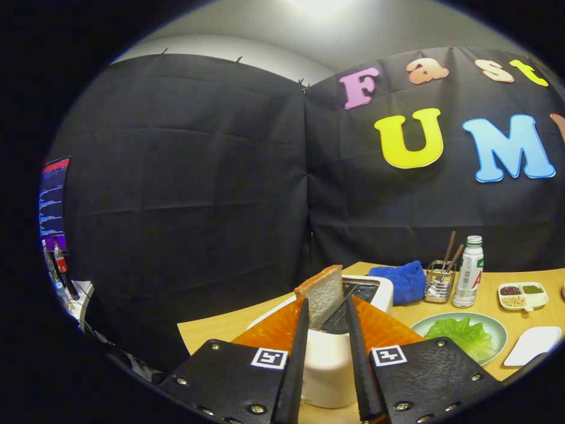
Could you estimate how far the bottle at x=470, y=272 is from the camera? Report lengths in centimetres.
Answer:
about 25.8 centimetres
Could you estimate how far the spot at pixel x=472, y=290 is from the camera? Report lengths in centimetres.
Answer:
about 24.6 centimetres
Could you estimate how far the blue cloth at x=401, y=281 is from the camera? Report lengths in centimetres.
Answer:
about 39.0 centimetres
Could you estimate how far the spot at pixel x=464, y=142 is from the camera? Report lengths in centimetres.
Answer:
about 46.4 centimetres
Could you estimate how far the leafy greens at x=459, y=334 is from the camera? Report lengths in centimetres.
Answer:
about 16.0 centimetres
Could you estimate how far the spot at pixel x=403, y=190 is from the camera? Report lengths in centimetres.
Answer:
about 71.2 centimetres
